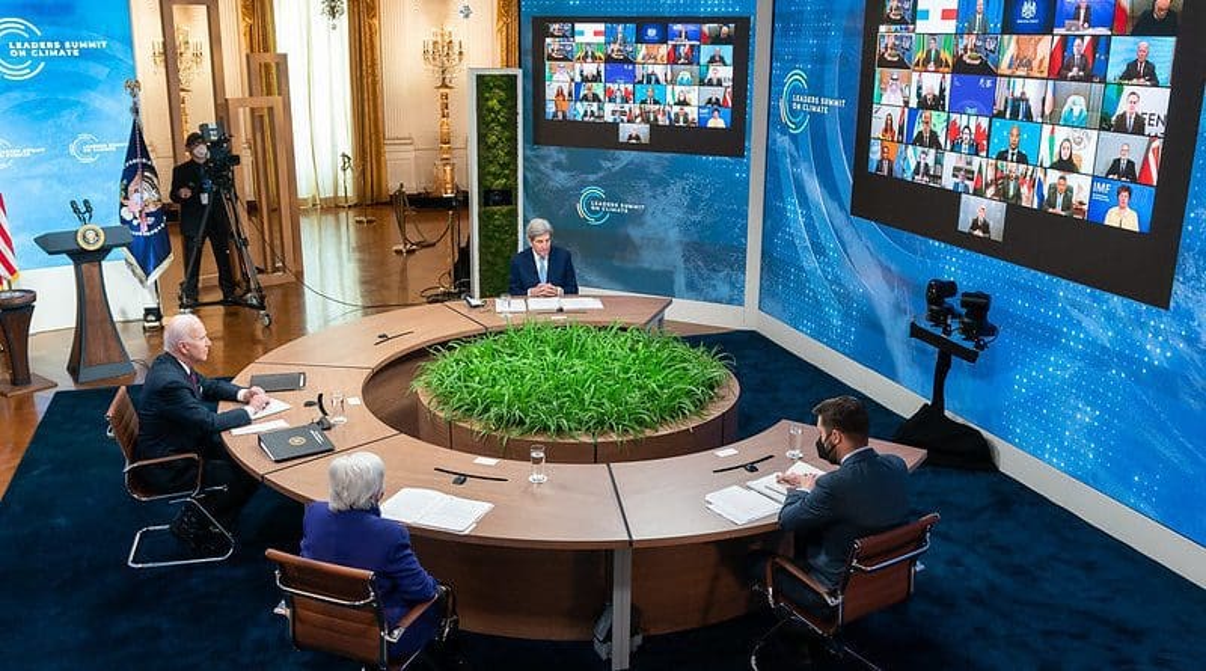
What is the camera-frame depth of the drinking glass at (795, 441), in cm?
498.6
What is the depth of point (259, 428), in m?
5.211
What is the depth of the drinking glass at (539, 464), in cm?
465.6
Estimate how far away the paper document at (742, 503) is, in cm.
442.6
